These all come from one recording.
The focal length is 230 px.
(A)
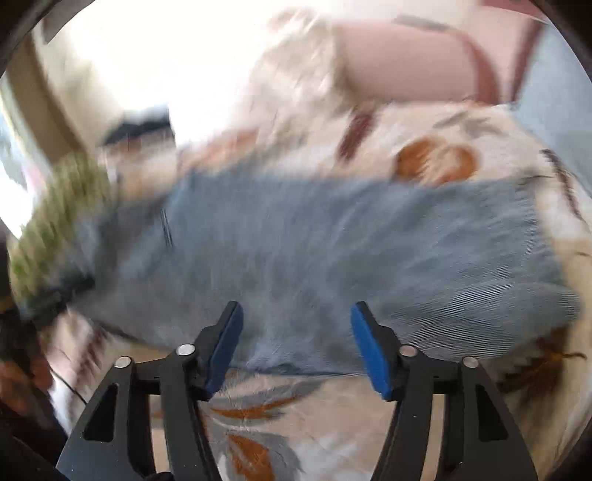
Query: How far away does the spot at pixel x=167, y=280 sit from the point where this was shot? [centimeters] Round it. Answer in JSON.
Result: {"estimate_cm": 21}
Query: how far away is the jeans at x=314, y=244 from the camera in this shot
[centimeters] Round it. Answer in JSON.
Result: {"estimate_cm": 19}
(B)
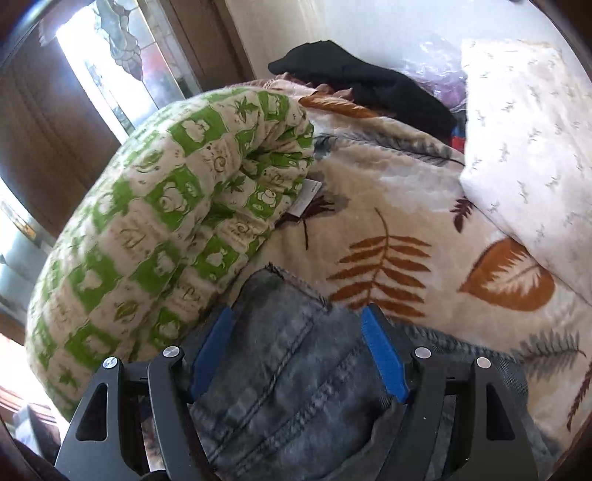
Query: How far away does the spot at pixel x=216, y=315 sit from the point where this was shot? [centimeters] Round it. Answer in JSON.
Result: {"estimate_cm": 10}
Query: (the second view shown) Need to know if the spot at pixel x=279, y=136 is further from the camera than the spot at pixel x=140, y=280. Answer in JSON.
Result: {"estimate": true}
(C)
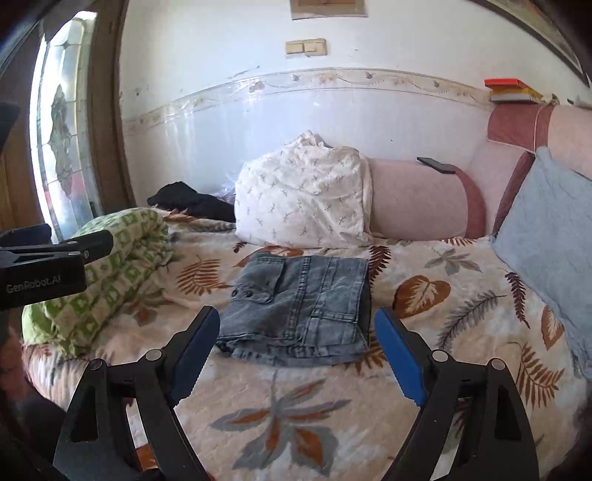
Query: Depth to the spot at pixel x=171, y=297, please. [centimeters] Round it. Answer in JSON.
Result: {"estimate_cm": 41}
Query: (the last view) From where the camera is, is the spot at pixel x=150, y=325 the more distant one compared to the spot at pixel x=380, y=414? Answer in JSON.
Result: {"estimate": true}
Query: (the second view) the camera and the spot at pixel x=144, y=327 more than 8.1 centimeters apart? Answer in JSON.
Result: {"estimate": true}
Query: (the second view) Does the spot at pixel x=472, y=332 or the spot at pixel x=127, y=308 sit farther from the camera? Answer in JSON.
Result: {"estimate": "spot at pixel x=472, y=332"}
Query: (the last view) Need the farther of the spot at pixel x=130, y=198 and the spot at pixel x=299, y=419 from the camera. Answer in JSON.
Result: {"estimate": "spot at pixel x=130, y=198"}
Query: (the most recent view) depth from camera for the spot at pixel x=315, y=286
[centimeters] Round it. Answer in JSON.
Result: {"estimate_cm": 36}
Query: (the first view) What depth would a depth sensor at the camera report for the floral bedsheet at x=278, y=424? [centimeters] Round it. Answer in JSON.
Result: {"estimate_cm": 11}
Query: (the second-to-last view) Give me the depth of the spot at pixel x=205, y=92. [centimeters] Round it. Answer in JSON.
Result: {"estimate_cm": 65}
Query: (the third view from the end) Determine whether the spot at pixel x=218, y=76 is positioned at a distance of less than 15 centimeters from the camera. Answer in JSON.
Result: {"estimate": false}
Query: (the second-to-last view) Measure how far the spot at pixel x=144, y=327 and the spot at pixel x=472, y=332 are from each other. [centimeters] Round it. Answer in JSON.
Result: {"estimate_cm": 32}
